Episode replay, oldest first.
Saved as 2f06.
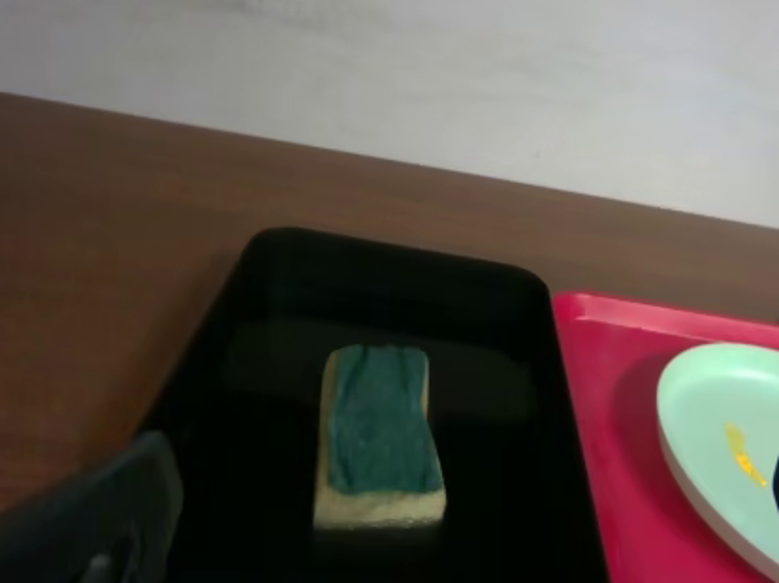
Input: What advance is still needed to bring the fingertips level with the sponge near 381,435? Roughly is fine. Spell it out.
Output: fourteen centimetres
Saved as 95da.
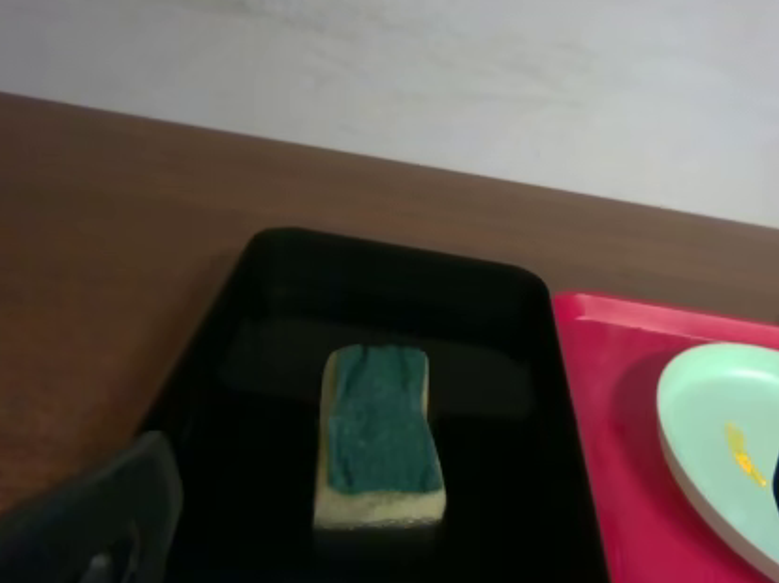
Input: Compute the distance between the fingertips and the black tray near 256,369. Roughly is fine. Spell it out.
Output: twenty-six centimetres
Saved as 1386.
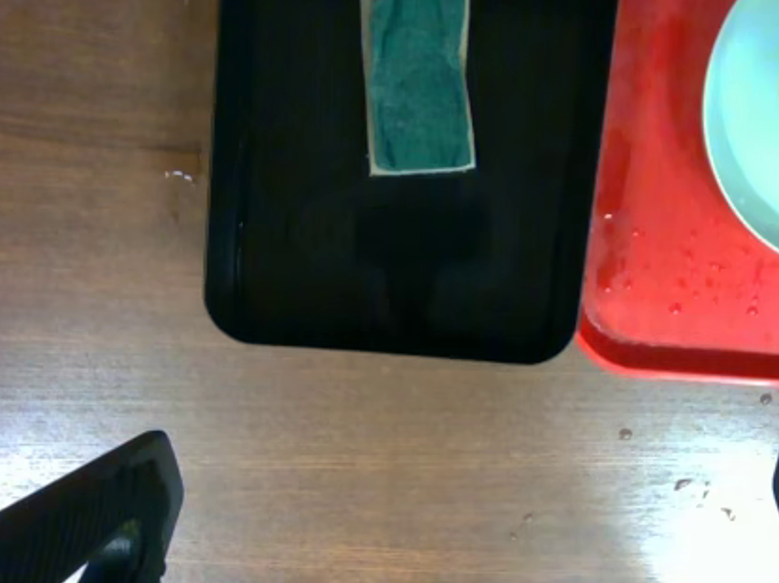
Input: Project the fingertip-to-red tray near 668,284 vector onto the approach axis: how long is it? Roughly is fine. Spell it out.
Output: twenty-four centimetres
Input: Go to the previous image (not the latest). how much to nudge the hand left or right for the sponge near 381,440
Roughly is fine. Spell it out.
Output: four centimetres left
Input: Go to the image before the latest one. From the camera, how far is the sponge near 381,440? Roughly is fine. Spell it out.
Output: twenty-seven centimetres
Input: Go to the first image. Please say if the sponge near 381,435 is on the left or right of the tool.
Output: left
